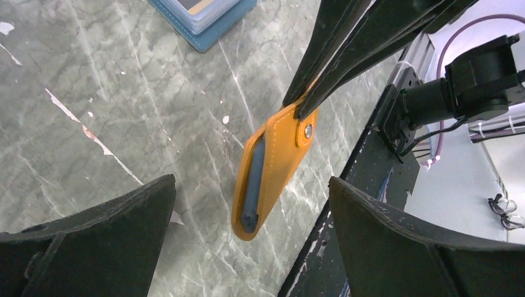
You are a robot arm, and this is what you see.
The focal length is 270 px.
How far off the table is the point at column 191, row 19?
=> 0.016 metres
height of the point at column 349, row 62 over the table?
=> 0.127 metres
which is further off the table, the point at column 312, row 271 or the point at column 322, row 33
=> The point at column 322, row 33
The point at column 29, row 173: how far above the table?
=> 0.000 metres
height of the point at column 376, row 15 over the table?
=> 0.144 metres
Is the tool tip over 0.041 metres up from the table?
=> Yep
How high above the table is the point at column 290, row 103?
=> 0.089 metres
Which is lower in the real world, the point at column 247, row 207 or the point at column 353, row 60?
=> The point at column 247, row 207
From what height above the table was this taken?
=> 0.185 metres
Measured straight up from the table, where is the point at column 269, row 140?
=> 0.091 metres
